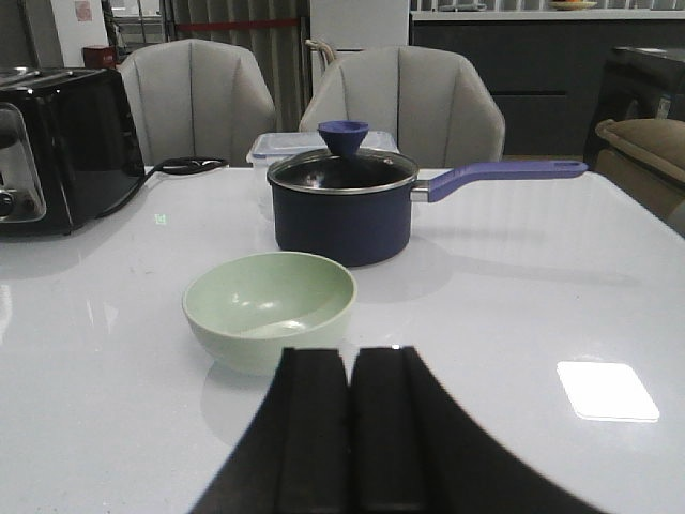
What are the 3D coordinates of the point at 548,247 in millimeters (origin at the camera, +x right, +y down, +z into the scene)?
(253, 4, 641)

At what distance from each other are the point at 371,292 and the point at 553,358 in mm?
185

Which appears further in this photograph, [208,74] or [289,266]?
[208,74]

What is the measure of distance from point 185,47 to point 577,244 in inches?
44.90

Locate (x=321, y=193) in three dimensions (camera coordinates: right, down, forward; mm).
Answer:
(-18, -53, 541)

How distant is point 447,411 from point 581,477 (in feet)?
0.984

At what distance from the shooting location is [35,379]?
42.7 cm

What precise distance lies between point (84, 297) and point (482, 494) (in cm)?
56.2

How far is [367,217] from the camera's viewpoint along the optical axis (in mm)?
556

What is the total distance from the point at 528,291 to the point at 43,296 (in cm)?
50.5

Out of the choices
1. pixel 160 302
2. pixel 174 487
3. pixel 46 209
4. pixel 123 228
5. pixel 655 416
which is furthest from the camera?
pixel 123 228

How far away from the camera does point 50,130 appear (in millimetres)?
610

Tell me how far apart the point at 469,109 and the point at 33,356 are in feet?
3.365

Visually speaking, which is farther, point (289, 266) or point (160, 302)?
point (160, 302)

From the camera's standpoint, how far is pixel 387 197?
0.554 meters

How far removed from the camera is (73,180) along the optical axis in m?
0.646

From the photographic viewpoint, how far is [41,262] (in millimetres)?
627

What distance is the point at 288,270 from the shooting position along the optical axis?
49.4cm

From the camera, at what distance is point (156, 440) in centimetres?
36.7

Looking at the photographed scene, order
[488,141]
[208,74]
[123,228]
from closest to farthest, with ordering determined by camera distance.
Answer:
[123,228], [488,141], [208,74]

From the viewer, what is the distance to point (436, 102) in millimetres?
1259

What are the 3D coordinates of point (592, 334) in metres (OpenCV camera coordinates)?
(0.227, 0.081, 0.477)

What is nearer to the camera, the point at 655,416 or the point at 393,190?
the point at 655,416
